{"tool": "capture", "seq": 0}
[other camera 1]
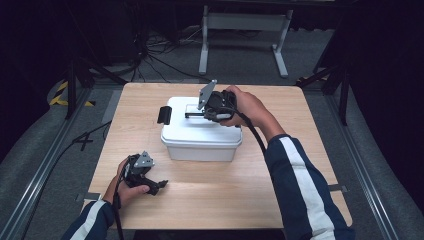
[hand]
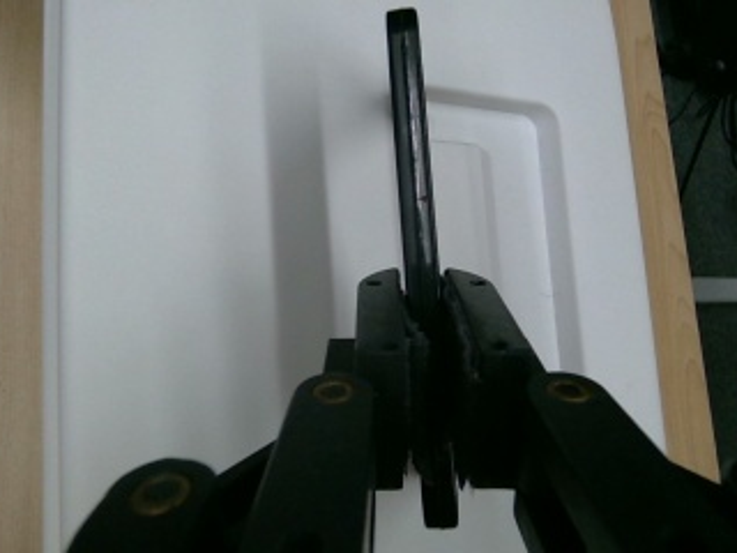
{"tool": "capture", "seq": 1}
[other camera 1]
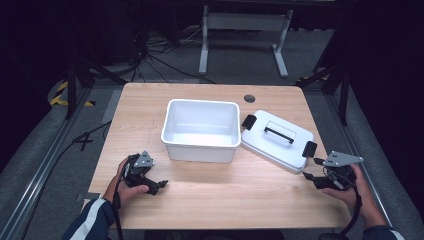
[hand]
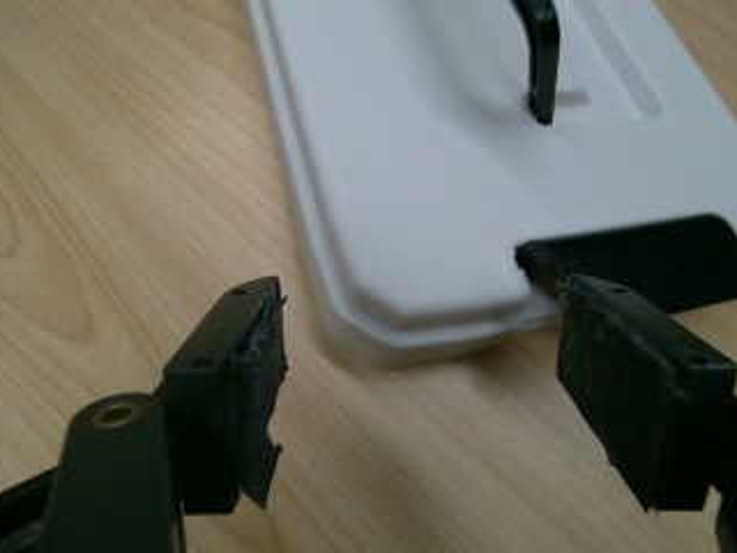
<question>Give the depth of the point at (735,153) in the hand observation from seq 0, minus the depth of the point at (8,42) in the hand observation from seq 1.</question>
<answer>117.0 centimetres.</answer>
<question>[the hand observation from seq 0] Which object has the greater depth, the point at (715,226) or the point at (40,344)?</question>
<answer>The point at (715,226).</answer>
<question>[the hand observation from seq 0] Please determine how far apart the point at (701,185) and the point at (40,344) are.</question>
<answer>150.3 centimetres.</answer>
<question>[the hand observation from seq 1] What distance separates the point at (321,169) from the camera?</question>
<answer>15.2 centimetres.</answer>
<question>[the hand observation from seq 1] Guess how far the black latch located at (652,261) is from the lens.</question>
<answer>14.6 centimetres.</answer>
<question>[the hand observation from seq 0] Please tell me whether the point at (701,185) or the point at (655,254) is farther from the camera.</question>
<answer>The point at (701,185).</answer>
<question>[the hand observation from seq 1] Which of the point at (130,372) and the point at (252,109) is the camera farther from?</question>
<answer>The point at (252,109).</answer>
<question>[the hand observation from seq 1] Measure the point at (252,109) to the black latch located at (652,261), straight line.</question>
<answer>15.0 centimetres.</answer>
